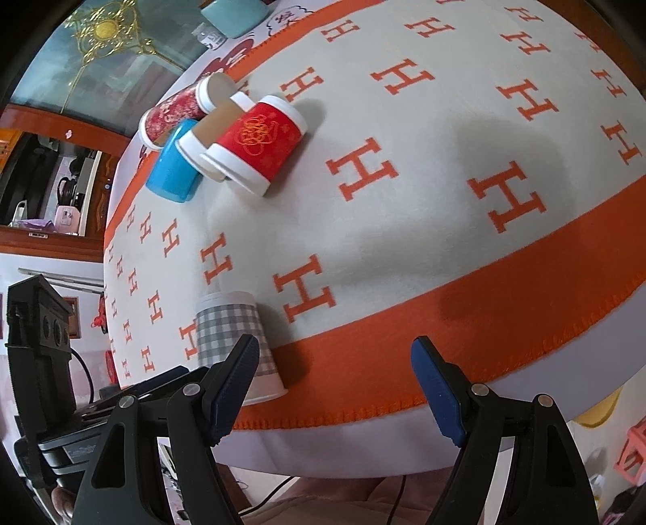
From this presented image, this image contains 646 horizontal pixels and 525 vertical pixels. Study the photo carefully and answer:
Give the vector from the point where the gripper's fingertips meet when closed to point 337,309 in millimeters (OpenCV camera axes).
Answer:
(2, -12, 58)

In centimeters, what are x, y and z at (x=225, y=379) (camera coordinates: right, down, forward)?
(-4.2, 3.9, 8.3)

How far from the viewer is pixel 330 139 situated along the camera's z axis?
0.199m

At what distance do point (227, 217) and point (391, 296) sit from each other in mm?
189

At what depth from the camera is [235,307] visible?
179 millimetres

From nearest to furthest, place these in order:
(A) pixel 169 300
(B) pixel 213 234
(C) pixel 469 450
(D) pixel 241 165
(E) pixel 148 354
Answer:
(C) pixel 469 450 < (D) pixel 241 165 < (B) pixel 213 234 < (A) pixel 169 300 < (E) pixel 148 354

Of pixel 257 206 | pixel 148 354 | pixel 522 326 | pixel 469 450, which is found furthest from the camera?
pixel 148 354

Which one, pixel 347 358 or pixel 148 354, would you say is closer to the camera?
pixel 347 358

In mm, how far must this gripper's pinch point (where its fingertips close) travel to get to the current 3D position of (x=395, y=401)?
79

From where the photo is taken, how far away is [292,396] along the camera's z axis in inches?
7.86

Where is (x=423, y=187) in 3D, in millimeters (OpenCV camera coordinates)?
(65, -66, 165)

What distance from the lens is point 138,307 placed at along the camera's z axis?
1.129 ft

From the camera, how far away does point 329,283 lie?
192mm

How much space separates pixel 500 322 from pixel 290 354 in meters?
0.166

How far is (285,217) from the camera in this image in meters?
0.213

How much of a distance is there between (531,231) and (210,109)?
1.201 feet

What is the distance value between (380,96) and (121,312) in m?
0.605

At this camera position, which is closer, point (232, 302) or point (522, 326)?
point (522, 326)

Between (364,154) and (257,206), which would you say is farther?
(257,206)

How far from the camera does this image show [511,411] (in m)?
0.061

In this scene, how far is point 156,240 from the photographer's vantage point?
319 millimetres

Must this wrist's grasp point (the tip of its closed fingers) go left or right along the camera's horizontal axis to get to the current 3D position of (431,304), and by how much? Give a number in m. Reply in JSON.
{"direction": "right", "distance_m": 0.065}

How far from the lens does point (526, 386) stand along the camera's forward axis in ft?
0.404

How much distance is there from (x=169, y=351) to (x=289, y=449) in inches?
8.74

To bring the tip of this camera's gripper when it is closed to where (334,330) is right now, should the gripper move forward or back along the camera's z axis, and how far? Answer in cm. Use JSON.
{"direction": "forward", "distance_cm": 5.8}

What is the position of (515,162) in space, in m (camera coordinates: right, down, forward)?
(0.136, -0.086, 0.134)

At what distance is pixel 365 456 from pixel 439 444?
0.208 ft
